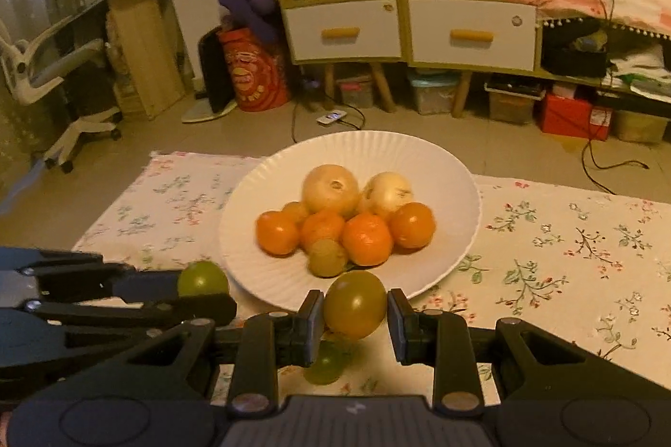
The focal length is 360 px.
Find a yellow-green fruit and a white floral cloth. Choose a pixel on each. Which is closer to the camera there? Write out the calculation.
Yellow-green fruit: pixel (356, 306), depth ≈ 13.6 cm
White floral cloth: pixel (598, 265), depth ≈ 23.7 cm
Depths: 13.6 < 23.7
Closer to the camera: yellow-green fruit
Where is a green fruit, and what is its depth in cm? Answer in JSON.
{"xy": [327, 362], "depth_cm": 20.5}
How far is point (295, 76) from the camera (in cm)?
134.8
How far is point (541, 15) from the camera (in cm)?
74.0
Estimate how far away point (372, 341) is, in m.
0.23
